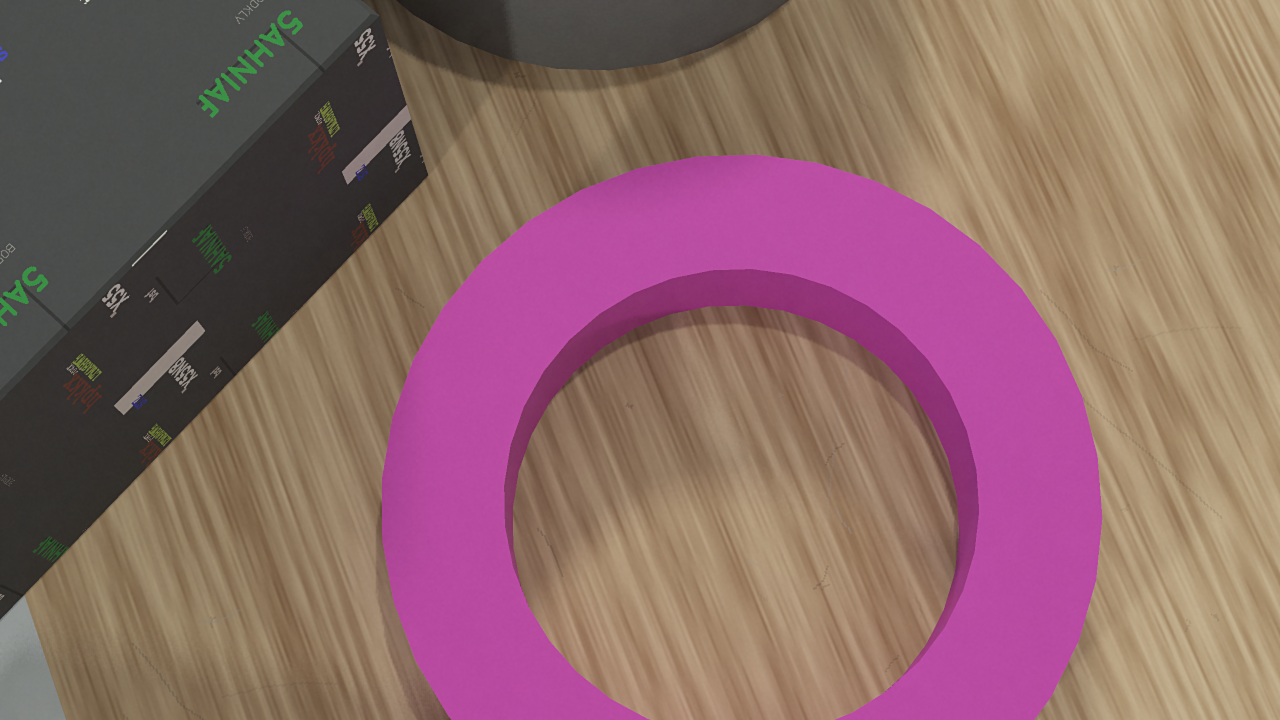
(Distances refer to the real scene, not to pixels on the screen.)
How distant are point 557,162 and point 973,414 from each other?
0.290 ft

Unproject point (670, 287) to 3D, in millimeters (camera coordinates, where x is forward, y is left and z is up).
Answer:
(380, -5, 12)

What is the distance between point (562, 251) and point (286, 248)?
0.147 feet

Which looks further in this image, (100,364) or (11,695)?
(11,695)

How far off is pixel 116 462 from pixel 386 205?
64 mm

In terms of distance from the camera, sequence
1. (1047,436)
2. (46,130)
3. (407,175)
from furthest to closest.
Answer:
(407,175), (1047,436), (46,130)

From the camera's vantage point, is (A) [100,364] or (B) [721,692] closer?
(A) [100,364]

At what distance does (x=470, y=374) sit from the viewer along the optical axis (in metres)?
0.371

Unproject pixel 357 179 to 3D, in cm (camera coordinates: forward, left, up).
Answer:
(37.3, 4.6, 2.9)

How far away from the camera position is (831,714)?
38.2cm

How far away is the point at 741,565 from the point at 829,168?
6.9 centimetres

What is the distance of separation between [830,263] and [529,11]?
66mm

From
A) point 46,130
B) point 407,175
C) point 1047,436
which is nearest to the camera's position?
point 46,130

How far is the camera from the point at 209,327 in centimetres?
36.6

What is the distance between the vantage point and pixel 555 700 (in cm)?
35.9

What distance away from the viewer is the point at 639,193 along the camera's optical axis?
37.7 cm

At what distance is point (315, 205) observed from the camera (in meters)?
0.365

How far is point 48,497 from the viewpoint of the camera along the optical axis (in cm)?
36.1

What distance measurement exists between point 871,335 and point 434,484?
0.078 metres

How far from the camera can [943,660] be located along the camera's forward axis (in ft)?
1.181

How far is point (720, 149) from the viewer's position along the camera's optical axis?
404 millimetres

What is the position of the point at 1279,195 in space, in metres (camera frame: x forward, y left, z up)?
(0.402, -0.112, 0.029)
